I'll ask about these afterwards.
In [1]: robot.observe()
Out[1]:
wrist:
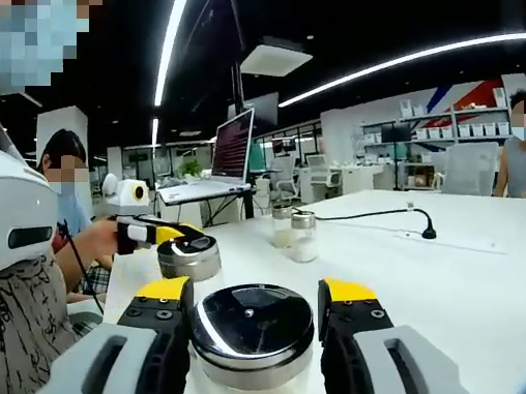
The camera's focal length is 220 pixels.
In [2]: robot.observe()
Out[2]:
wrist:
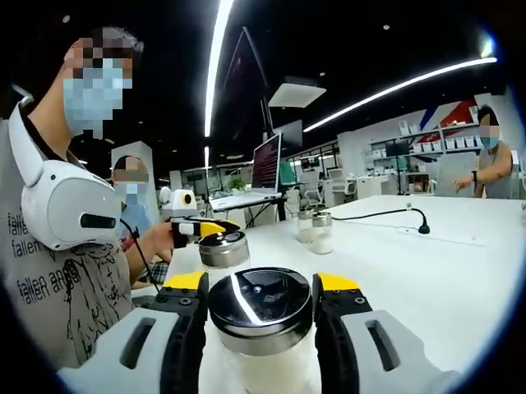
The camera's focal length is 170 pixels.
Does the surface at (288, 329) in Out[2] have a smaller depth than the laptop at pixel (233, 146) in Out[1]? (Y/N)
Y.
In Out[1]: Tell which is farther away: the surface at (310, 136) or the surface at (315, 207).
The surface at (310, 136).
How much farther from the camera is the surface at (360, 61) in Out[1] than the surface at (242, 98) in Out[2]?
2.4 m.
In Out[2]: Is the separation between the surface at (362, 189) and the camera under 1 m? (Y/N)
N.
